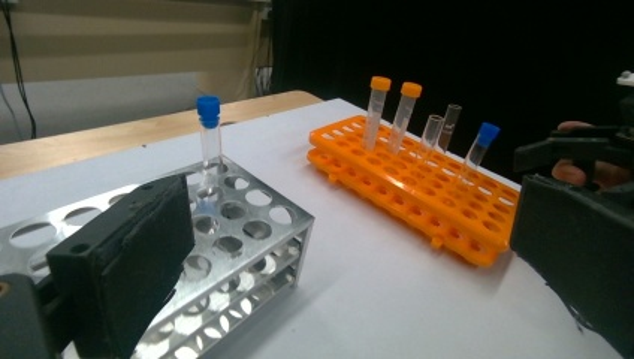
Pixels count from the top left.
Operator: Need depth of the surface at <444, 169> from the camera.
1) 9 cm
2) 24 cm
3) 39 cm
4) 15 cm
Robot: 3) 39 cm
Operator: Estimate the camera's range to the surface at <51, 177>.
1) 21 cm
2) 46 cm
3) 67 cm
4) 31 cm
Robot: 4) 31 cm
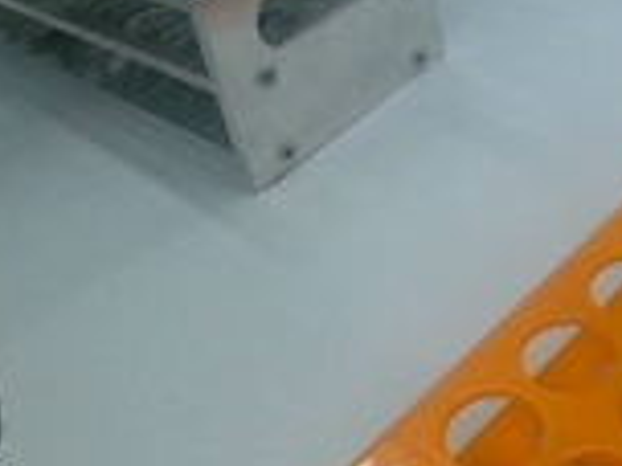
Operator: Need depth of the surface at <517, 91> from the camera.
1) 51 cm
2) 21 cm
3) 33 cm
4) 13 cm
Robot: 3) 33 cm
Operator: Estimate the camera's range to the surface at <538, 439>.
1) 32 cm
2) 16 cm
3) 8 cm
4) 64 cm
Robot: 2) 16 cm
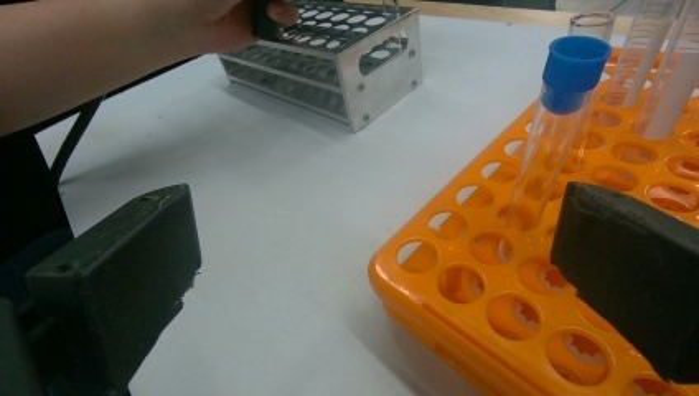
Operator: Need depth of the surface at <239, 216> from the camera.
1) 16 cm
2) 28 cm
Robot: 2) 28 cm
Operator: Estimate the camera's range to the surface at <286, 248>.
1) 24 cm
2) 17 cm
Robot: 1) 24 cm
